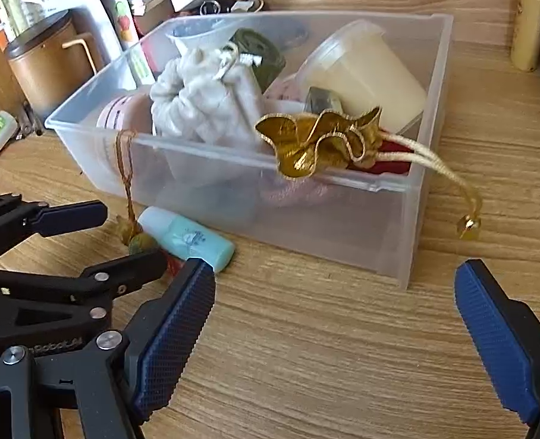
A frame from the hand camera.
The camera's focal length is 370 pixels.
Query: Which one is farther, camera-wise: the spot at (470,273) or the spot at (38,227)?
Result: the spot at (38,227)
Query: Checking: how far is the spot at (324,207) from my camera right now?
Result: 15.2 centimetres
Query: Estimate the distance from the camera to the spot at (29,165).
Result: 34.2 centimetres
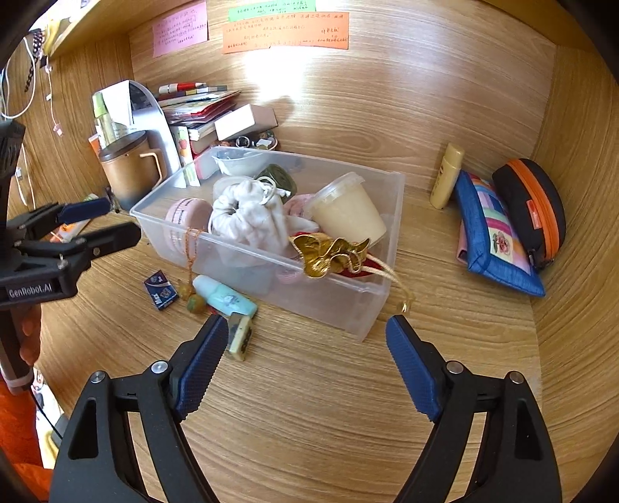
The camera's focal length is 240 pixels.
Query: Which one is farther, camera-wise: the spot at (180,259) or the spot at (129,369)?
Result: the spot at (180,259)
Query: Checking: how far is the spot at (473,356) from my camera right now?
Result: 17.3 centimetres
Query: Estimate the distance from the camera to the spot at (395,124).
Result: 29.9 centimetres
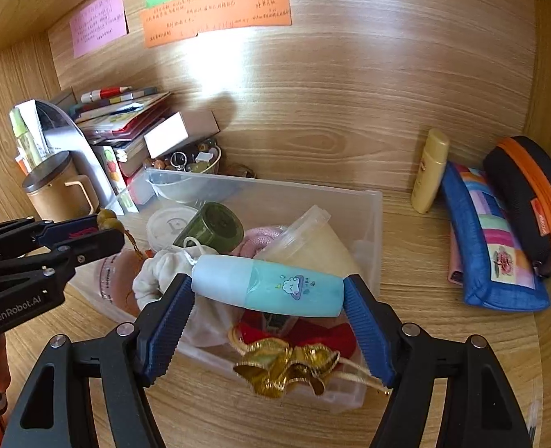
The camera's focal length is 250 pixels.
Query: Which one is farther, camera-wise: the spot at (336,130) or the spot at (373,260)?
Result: the spot at (336,130)
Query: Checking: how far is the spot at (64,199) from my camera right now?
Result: 24.7 centimetres
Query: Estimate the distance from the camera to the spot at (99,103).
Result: 28.0 centimetres
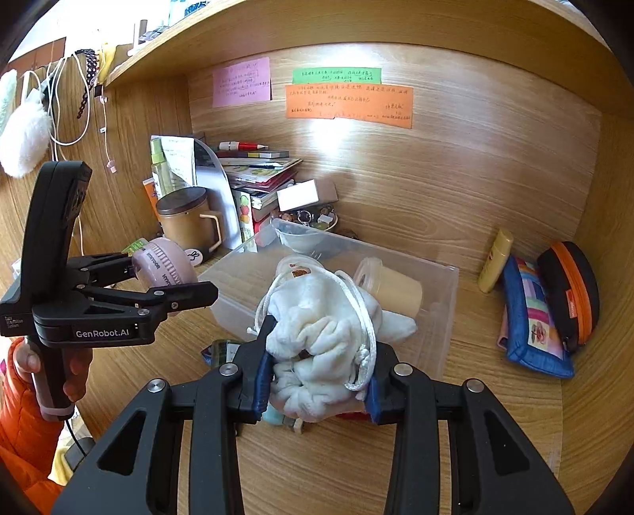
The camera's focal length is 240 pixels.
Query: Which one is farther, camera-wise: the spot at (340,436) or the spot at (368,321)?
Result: the spot at (340,436)
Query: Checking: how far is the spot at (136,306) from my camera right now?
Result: 12.0 centimetres
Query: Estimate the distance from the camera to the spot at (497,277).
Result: 29.0 centimetres
